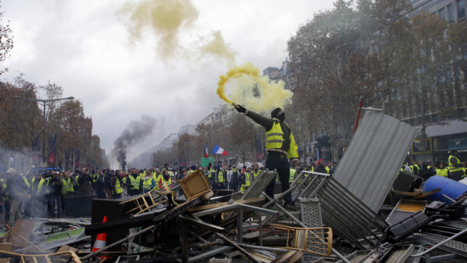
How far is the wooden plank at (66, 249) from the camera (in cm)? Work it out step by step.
Endpoints: (57, 249), (78, 250)
Physical span ≈ 30.0 cm
Apparent span = √((78 - 57)² + (250 - 249)²) = 21 px
Focal length ≈ 340 px
Depth = focal length × physical span / apparent span = 340 × 30.0 / 21 = 485.7 cm
